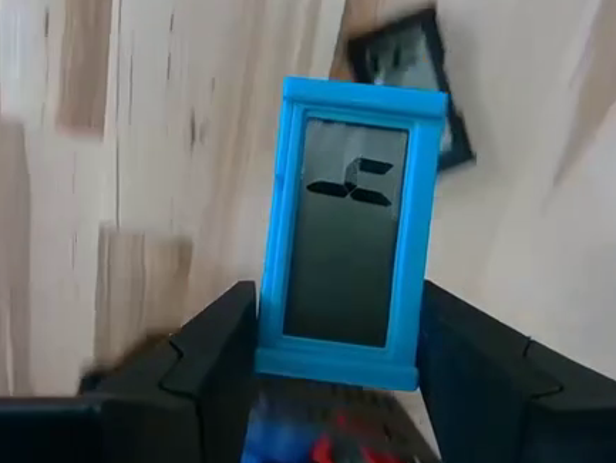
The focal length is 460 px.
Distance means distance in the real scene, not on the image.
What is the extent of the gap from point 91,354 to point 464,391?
210 millimetres

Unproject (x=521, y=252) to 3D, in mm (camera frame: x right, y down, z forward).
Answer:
(97, 10, 213)

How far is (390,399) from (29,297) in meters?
0.184

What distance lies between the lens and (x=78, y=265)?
0.212 m

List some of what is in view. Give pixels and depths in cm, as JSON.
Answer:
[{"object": "dark screen", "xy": [347, 232], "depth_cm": 9.6}]

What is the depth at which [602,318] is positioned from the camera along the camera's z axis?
22.7 centimetres

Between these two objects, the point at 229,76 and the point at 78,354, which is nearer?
the point at 229,76

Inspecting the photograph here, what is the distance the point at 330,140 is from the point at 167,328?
0.537 feet

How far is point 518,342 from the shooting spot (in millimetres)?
75

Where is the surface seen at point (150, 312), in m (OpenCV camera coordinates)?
(-0.077, 0.040, 0.222)

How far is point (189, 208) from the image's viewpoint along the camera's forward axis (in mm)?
203

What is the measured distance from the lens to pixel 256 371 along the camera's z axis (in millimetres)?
92

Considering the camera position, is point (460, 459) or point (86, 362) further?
point (86, 362)

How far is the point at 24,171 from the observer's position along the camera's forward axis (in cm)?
19.5

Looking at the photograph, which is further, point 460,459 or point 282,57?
point 282,57

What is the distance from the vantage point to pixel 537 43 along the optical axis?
18.1cm

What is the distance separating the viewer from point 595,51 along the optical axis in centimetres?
18.2

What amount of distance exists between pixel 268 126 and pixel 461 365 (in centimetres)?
13.9
